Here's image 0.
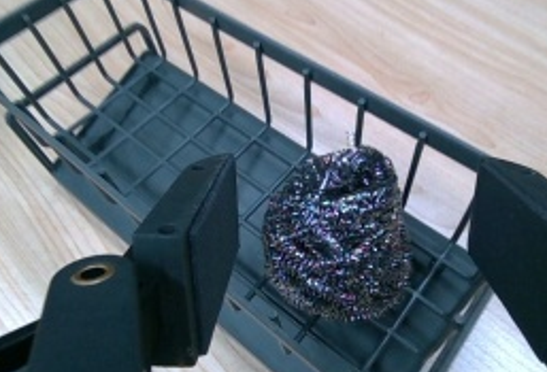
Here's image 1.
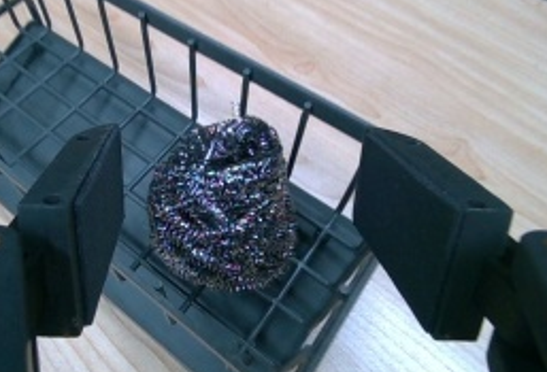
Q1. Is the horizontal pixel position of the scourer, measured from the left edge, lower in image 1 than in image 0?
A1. yes

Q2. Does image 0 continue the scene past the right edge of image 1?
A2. no

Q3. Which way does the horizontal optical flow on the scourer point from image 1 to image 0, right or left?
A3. right

